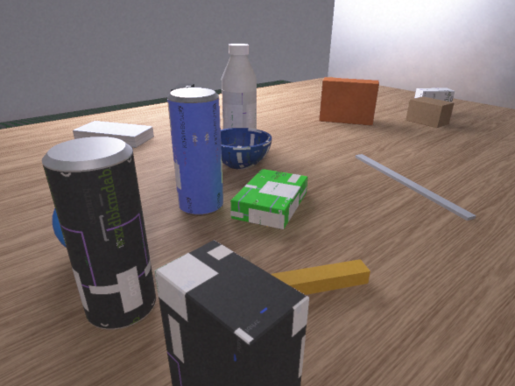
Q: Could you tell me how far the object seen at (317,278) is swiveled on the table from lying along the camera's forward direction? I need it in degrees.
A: Approximately 75°.
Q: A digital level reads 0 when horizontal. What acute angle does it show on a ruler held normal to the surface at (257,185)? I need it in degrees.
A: Approximately 90°.
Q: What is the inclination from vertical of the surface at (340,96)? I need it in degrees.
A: Approximately 0°.
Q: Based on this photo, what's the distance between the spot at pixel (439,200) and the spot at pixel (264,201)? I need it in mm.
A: Approximately 223 millimeters.
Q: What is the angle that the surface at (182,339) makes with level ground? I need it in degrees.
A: Approximately 90°.
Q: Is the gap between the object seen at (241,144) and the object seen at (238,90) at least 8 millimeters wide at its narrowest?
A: No.
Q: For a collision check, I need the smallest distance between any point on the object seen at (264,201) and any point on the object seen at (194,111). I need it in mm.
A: Approximately 19 millimeters.
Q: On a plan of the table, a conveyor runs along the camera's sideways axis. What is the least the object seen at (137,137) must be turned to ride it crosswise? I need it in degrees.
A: Approximately 75°.
